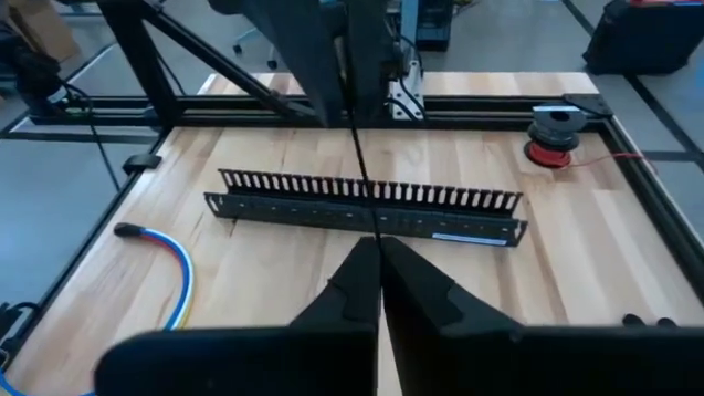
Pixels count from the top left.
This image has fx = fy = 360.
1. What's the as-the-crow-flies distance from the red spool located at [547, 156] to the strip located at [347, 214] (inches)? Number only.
12.2
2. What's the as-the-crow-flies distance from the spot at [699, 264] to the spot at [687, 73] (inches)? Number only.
103.0
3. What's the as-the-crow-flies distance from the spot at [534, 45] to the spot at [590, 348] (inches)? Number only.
119.9
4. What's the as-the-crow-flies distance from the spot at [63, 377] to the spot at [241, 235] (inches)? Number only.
9.0
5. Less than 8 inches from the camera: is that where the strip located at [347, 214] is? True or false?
false
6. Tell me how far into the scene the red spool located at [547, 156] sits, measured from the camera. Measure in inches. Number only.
20.5
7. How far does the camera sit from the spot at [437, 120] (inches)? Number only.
23.0
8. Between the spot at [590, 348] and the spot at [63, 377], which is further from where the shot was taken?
spot at [63, 377]
